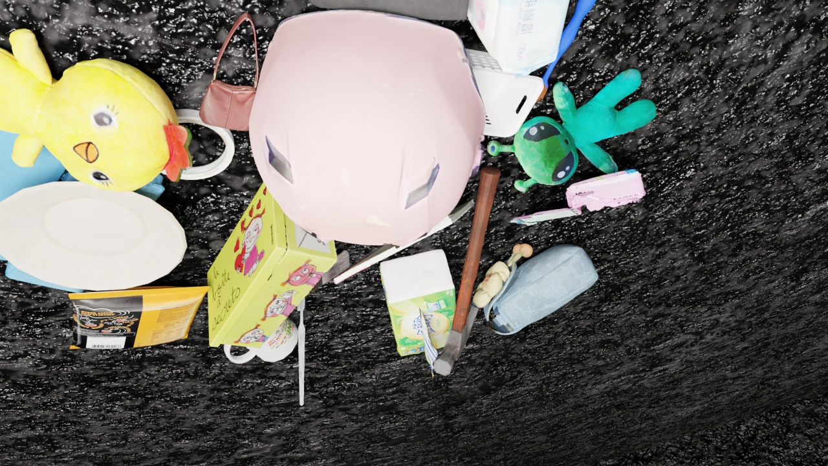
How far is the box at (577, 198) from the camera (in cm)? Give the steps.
Edges: (511, 221), (645, 191)
Physical span ~ 17.8 cm
Span in pixels = sqrt((645 - 511)**2 + (221 - 191)**2) = 137 px
Focal length ~ 590 px
Depth = focal length * physical span / span in pixels = 590 * 17.8 / 137 = 76.7 cm
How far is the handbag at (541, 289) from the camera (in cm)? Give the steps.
Edges: (486, 320), (588, 255)
Physical span ~ 19.0 cm
Span in pixels = sqrt((588 - 486)**2 + (320 - 255)**2) = 121 px
Depth = focal length * physical span / span in pixels = 590 * 19.0 / 121 = 92.6 cm
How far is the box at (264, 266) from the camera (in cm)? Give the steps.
Edges: (305, 230), (210, 345)
Physical span ~ 18.8 cm
Span in pixels = sqrt((305 - 210)**2 + (345 - 230)**2) = 149 px
Depth = focal length * physical span / span in pixels = 590 * 18.8 / 149 = 74.4 cm
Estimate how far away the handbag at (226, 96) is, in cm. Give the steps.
Edges: (245, 13), (222, 128)
Physical span ~ 11.3 cm
Span in pixels = sqrt((245 - 222)**2 + (128 - 13)**2) = 117 px
Depth = focal length * physical span / span in pixels = 590 * 11.3 / 117 = 57.0 cm
